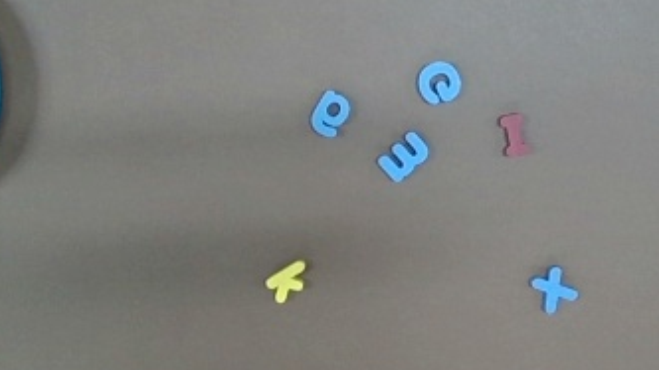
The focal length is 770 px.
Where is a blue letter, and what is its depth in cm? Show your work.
Position in the image: (400, 163)
Opposite edges: (386, 171), (423, 141)
Span in the image = √((423 − 386)² + (171 − 141)²) = 48 px
Real span ≈ 3.6 cm
Distance from the camera = focal length × real span ÷ span in the image = 770 × 3.6 ÷ 48 = 57.8 cm
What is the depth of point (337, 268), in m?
0.599
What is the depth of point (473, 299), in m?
0.606
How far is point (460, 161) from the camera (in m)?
0.591
